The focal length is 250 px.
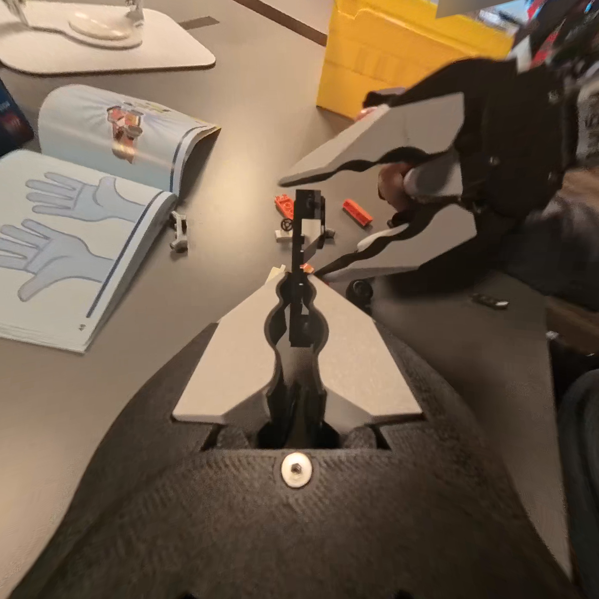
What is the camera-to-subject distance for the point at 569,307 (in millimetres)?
1236

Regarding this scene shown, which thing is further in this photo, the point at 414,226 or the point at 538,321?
the point at 538,321

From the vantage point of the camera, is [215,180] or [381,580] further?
[215,180]

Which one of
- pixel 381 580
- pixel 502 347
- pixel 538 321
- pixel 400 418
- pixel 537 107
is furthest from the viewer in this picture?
pixel 538 321

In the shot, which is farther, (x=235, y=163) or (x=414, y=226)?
(x=235, y=163)

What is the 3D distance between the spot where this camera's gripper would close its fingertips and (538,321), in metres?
0.255

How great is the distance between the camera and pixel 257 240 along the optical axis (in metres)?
0.213

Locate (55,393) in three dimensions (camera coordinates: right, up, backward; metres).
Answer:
(-0.126, -0.048, -0.130)

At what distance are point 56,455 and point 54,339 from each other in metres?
0.059

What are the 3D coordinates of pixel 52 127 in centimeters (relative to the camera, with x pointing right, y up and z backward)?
(-18.4, 12.9, -18.8)

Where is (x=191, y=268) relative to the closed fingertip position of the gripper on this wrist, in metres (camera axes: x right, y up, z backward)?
(-0.080, 0.007, -0.032)

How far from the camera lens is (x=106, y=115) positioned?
19.6 cm

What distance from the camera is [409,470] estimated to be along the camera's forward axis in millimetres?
50

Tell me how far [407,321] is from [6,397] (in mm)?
251

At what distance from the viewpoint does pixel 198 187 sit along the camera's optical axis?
0.740ft

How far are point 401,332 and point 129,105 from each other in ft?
0.977

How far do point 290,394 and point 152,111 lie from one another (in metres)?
0.268

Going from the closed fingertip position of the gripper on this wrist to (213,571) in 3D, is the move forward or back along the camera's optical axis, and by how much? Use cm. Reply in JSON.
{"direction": "back", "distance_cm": 11.3}

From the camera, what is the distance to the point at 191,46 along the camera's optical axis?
346mm

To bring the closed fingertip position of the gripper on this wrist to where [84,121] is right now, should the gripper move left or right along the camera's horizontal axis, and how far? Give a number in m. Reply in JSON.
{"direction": "left", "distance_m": 0.163}

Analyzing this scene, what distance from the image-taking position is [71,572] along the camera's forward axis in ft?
0.130

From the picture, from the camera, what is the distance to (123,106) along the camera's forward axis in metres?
0.209

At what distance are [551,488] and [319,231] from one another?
0.756 ft

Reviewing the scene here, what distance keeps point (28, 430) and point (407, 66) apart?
0.460 metres

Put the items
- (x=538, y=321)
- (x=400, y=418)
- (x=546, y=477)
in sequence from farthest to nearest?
(x=538, y=321), (x=546, y=477), (x=400, y=418)

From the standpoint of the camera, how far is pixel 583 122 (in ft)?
0.433

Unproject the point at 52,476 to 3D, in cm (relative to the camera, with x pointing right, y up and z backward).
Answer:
(-11.3, -8.1, -11.5)
